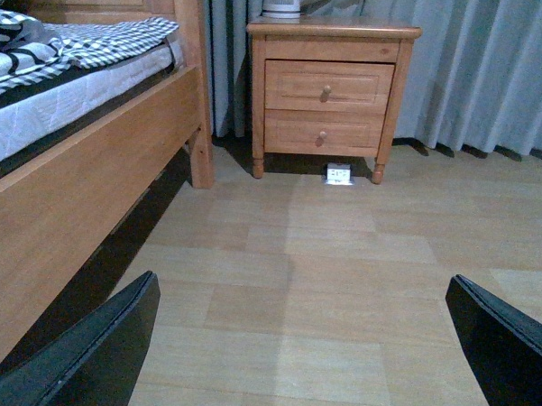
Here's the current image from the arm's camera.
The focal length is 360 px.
<question>Can you measure the surface at [345, 130] to the surface at [187, 170]? Use millimetres. Tell me briefly.</question>
<answer>~589 millimeters</answer>
<question>Depth estimate for the surface at [345, 130], please. Use millimetres. Answer in a sentence.</question>
<answer>The depth is 1132 millimeters.</answer>
<question>For this photo, is the surface at [328, 225] or the surface at [541, 21] closer to the camera? Answer in a sentence.</question>
<answer>The surface at [328, 225] is nearer the lens.</answer>
<question>Tell me the distance from the viewpoint to the surface at [37, 360]. Use millimetres. Answer in a sentence.</question>
<answer>I'd say 63 millimeters.</answer>
<question>What's the depth of the surface at [111, 201] in this frame? Use millimetres. Answer in a sentence.</question>
<answer>I'd estimate 578 millimeters.</answer>
<question>Give the depth of the surface at [504, 184] relative to the camera. Use millimetres. Tell me briefly.</question>
<answer>Close to 1266 millimeters.</answer>
